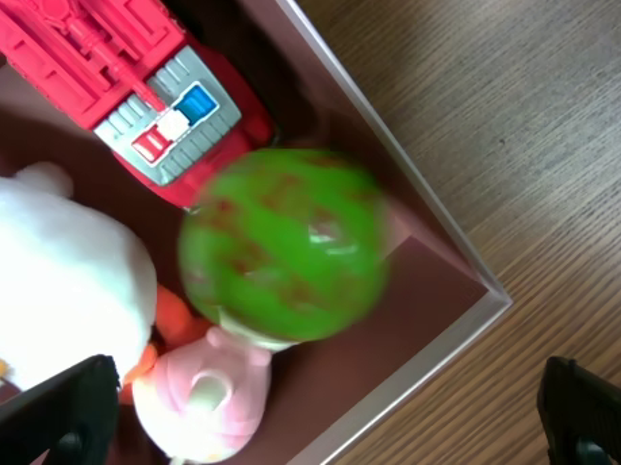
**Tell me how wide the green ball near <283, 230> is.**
about 7.0cm

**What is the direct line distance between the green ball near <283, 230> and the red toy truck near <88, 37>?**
about 8.0cm

